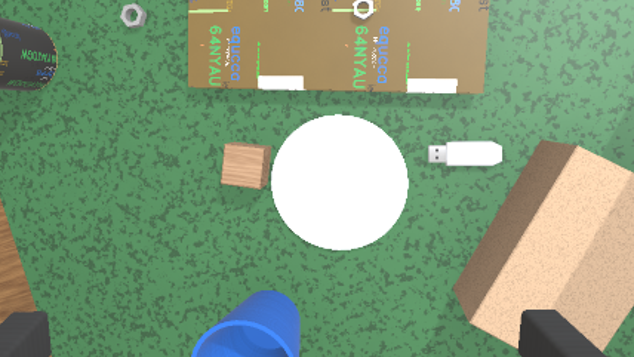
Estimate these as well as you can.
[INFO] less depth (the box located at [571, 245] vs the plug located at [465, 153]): the box
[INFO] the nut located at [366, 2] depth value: 13.3 inches
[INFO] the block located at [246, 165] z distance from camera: 13.9 inches
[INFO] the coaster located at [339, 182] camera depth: 14.7 inches
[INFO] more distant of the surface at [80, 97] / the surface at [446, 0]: the surface at [80, 97]
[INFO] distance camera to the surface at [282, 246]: 15.3 inches
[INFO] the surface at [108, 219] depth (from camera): 15.8 inches
